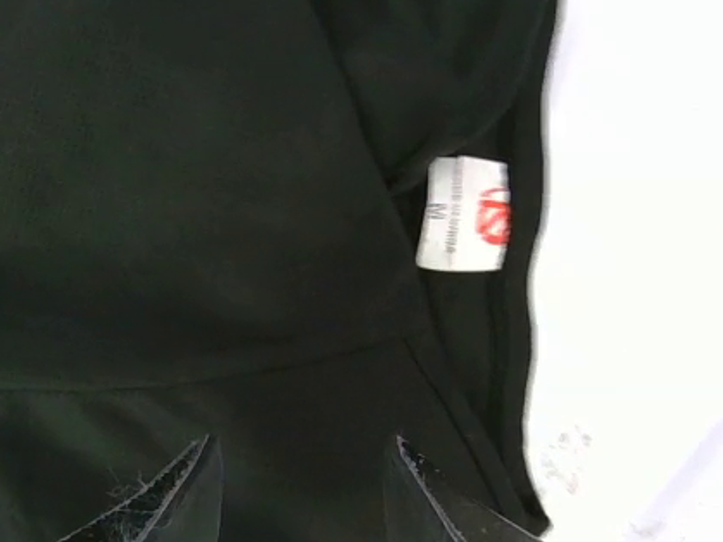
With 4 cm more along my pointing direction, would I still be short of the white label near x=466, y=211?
yes
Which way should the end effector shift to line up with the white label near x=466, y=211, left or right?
right
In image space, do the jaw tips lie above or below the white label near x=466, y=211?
below
